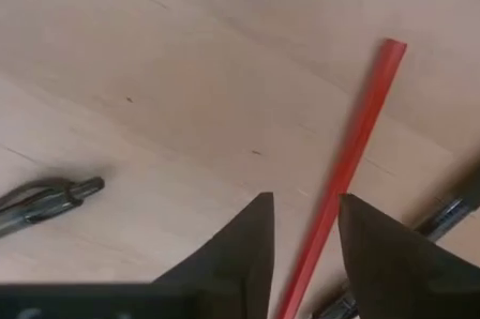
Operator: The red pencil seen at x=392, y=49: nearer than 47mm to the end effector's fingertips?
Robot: no
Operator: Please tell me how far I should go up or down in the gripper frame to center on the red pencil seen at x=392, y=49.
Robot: 46mm up
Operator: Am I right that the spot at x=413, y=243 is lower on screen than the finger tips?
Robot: yes
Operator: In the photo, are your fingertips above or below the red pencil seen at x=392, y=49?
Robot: below
